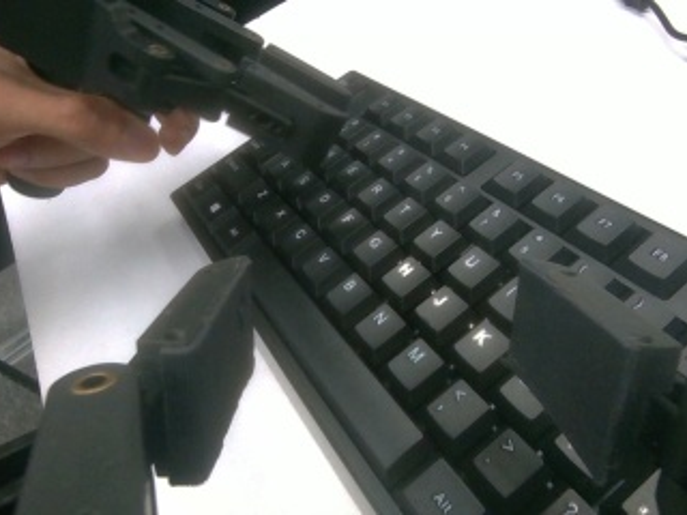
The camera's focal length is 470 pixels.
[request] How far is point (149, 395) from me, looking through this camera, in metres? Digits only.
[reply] 0.067
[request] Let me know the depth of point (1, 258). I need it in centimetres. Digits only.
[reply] 122.1
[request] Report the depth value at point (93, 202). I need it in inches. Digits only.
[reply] 11.6
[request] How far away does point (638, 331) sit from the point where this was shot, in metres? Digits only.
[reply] 0.069
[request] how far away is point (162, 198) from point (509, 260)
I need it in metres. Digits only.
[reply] 0.205
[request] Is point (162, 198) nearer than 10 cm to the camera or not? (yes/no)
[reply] no
